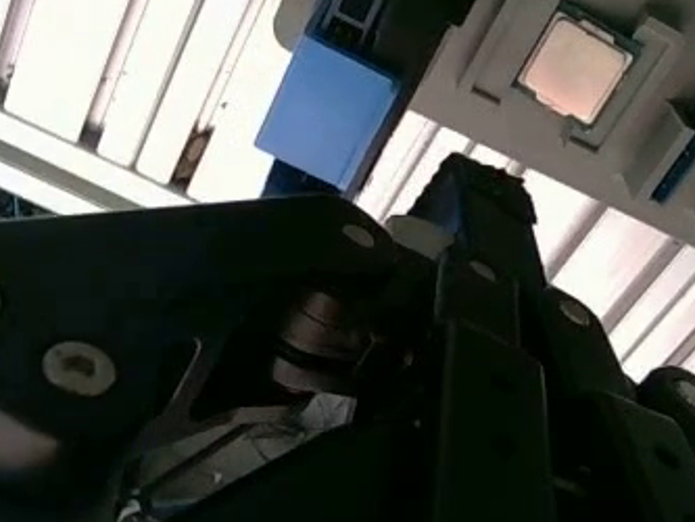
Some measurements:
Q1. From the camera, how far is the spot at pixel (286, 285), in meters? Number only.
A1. 0.102

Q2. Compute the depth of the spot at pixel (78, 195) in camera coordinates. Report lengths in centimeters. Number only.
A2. 36.7

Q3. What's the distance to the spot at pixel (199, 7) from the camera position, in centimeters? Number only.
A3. 31.9

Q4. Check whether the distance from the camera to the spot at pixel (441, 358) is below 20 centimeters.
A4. Yes

